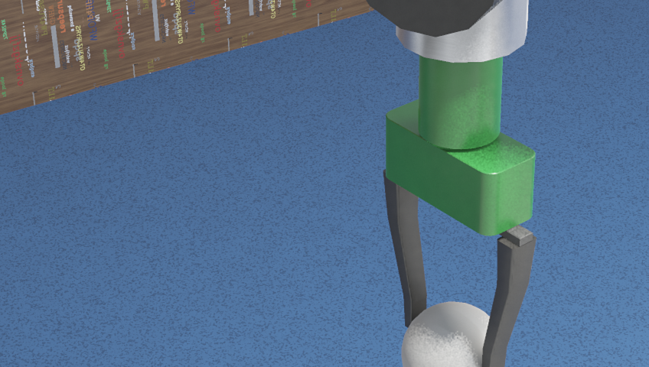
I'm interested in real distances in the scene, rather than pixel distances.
(1) So how far is pixel 441,181 from pixel 445,353?
Solution: It comes to 122 millimeters.
(2) Range to pixel 608,115?
Solution: It's roughly 3659 millimeters from the lens.
(3) What's the distance to pixel 390,153 from the camera position?
Solution: Maybe 1027 millimeters.
(4) Ranking pixel 481,82 and pixel 476,244 by distance from the camera, which comes out farther?
Solution: Pixel 476,244 is the more distant one.
(5) is pixel 337,9 more distant from the lens than pixel 441,181
(Y/N)
Solution: Y
(6) Depth to pixel 445,353, please.
Solution: It's about 1052 millimeters away.
(7) Between pixel 608,115 and pixel 481,82, what's the distance?
Solution: That's roughly 2753 millimeters.
